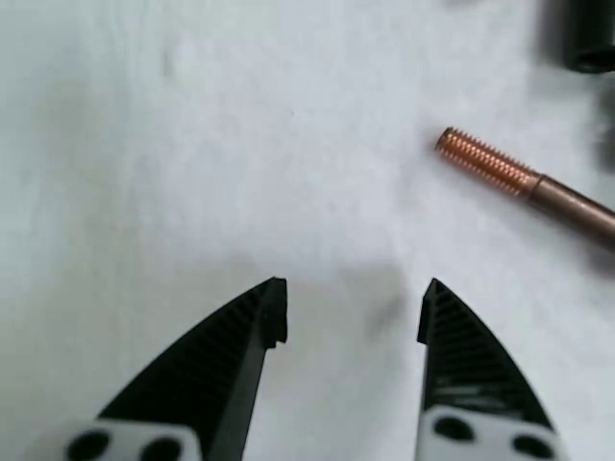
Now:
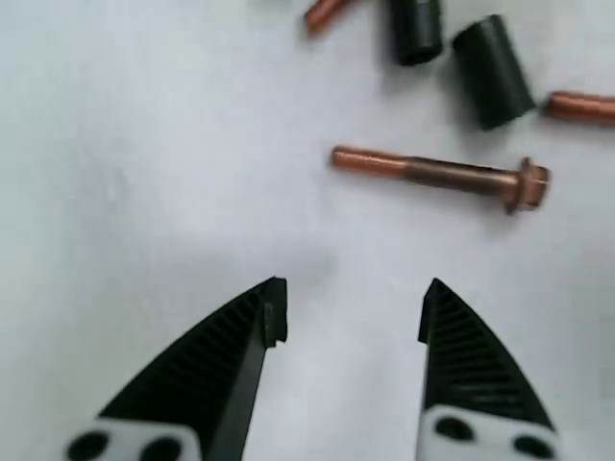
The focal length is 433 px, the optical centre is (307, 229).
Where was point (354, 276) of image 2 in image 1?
[411, 293]
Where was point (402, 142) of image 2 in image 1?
[529, 155]
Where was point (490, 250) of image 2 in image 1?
[591, 319]
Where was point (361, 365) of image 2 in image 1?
[381, 405]
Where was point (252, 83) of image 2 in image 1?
[372, 24]
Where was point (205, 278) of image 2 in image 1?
[225, 231]
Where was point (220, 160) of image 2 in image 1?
[298, 99]
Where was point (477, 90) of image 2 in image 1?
out of view
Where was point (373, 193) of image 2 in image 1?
[471, 202]
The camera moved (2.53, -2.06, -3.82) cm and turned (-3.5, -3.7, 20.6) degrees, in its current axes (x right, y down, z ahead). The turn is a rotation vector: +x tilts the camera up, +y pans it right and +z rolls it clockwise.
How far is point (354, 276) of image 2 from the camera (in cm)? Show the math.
Match in image 1: (411, 293)
Lens distortion: small
With the camera's turn undone = (411, 293) rotated by (3.5, 3.7, -20.6) degrees = (451, 222)
Parallax in x = 451 − 354 = 97 px
Pixels from centre = 451 − 307 = 144 px
Depth = (focal length × move right − pixels from centre × move ahead) / parallax = (433 × 2.53 − 144 × (-3.82)) / 97 = (1095.49 − (-550.08)) / 97 = 1645.57 / 97 = 17.0 cm
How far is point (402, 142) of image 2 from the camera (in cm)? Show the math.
Match in image 1: (529, 155)
Lens distortion: small
With the camera's turn undone = (529, 155) rotated by (3.5, 3.7, -20.6) degrees = (522, 42)
Parallax in x = 522 − 402 = 120 px
Pixels from centre = 522 − 307 = 215 px
Depth = (focal length × move right − pixels from centre × move ahead) / parallax = (433 × 2.53 − 215 × (-3.82)) / 120 = (1095.49 − (-821.3)) / 120 = 1916.79 / 120 = 16.0 cm
